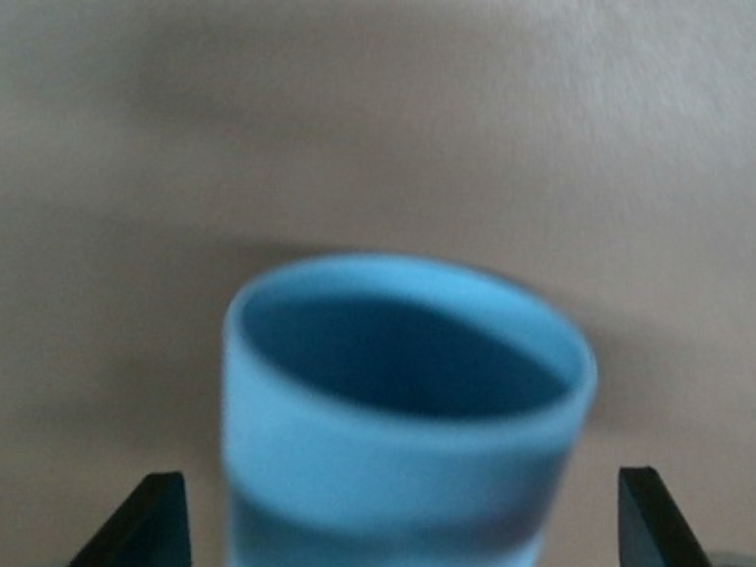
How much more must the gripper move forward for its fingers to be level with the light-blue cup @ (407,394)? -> 2.4 cm
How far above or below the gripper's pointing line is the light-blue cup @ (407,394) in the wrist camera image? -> Up by 1.2 cm
